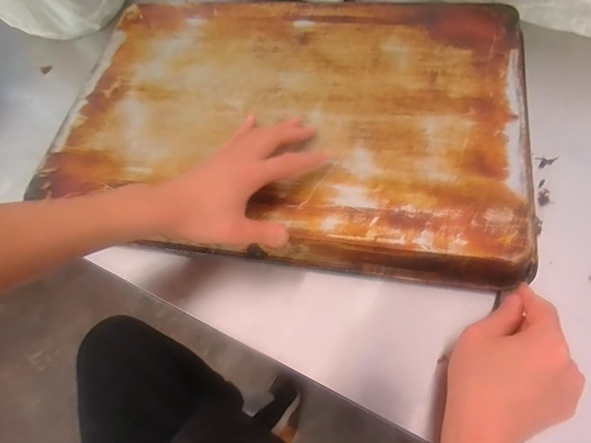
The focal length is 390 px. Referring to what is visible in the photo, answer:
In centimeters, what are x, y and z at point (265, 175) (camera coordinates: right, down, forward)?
(-3.1, -4.7, 40.0)

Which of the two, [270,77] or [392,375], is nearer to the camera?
[270,77]

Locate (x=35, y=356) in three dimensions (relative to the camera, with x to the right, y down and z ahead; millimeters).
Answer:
(-900, 469, 1367)

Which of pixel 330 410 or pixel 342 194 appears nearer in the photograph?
pixel 342 194

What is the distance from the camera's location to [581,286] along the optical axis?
1.216 feet

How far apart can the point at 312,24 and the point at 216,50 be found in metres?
0.137

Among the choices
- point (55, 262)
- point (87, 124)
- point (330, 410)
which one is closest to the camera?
point (55, 262)

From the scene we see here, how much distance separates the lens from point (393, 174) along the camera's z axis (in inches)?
16.16

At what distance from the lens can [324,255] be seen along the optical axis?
0.413m

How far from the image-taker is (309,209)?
408 millimetres

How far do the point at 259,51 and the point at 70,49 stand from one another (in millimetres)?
392

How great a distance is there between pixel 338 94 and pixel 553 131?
264 mm

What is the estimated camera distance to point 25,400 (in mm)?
1300

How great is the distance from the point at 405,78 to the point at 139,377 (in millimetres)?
627

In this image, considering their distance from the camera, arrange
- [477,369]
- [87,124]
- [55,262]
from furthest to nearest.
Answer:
[87,124]
[55,262]
[477,369]

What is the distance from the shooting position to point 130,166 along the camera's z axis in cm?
48.2

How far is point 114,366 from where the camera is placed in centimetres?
66.3

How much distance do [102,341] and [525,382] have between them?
0.656m

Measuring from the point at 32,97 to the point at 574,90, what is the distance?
2.784 feet

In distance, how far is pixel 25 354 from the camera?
1.378 meters

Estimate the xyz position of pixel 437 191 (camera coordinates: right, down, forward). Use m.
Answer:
(0.148, -0.031, 0.394)

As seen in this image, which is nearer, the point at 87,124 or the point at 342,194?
the point at 342,194

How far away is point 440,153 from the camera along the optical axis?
0.413 m
